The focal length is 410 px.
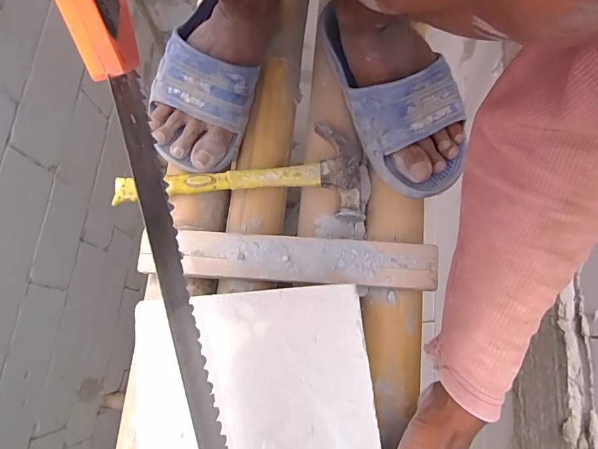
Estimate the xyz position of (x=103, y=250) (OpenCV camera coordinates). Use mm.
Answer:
(-692, 92, 1435)

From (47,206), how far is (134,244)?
0.53 meters

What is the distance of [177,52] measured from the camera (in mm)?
437

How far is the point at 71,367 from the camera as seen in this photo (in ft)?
4.25

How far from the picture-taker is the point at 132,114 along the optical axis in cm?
30.2

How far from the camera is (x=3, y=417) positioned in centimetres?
102.6

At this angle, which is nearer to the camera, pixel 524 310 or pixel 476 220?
pixel 524 310

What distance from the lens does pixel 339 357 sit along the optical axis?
1.140ft

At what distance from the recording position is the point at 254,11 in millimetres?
407

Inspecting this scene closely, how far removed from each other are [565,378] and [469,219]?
34.1 centimetres

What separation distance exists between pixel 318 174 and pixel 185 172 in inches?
5.87

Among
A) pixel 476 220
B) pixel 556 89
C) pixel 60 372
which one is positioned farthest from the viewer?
pixel 60 372

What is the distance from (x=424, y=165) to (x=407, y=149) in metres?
0.03

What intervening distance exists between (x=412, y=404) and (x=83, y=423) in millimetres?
1422

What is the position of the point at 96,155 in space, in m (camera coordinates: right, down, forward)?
(-0.643, -0.221, 1.290)

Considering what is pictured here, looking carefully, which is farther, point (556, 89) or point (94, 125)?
point (94, 125)

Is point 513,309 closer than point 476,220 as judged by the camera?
Yes

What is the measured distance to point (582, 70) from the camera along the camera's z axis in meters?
0.21

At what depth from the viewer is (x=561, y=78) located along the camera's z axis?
0.758 feet

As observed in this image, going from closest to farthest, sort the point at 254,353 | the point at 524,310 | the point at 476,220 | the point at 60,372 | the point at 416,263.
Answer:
the point at 524,310, the point at 476,220, the point at 254,353, the point at 416,263, the point at 60,372

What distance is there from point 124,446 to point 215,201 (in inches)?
10.61

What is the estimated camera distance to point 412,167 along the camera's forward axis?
43.8 centimetres

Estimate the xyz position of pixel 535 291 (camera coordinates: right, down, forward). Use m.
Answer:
(0.161, 0.046, 0.281)
